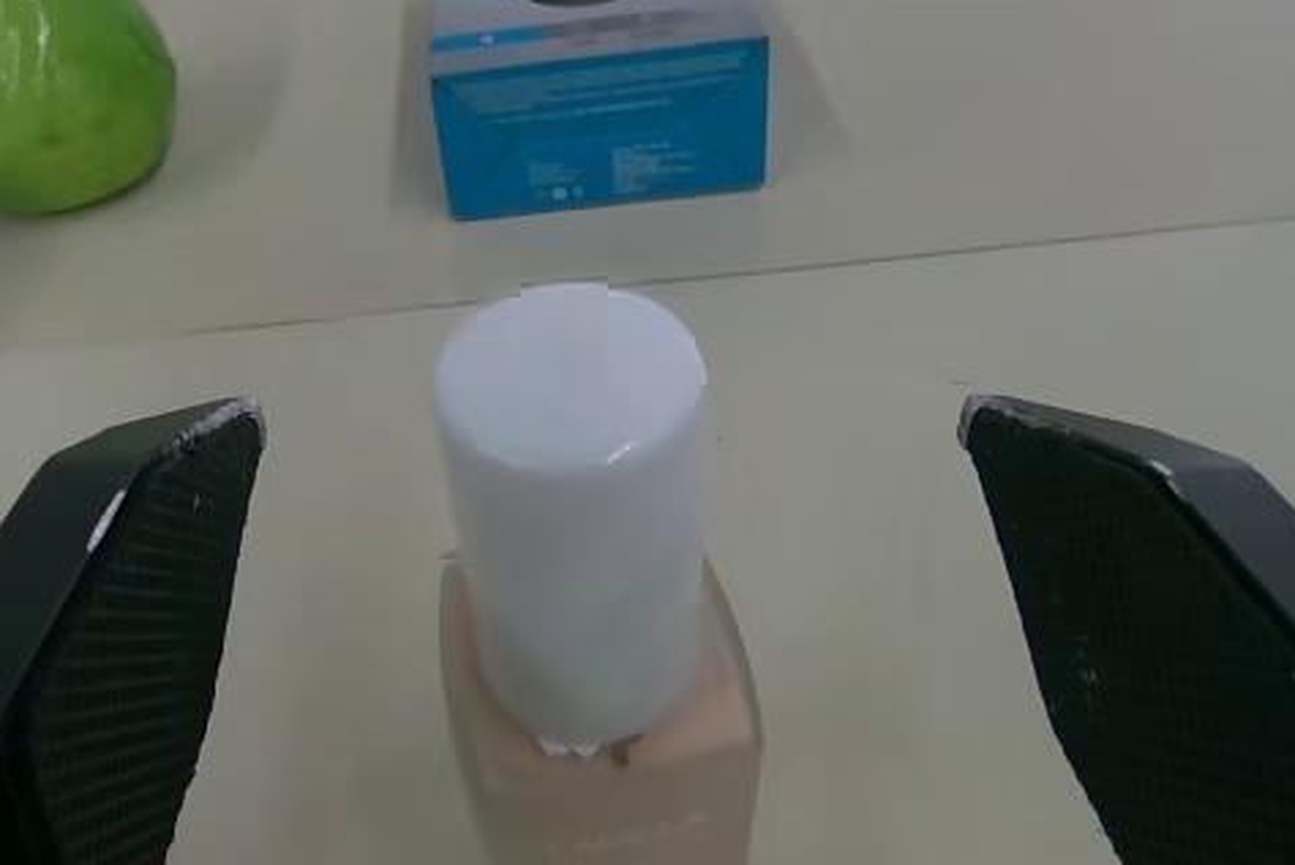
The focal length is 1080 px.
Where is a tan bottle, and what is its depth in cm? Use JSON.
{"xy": [595, 675], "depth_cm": 10.4}
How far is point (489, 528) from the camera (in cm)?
9.3
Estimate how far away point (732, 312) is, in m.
0.254
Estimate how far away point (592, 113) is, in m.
0.267
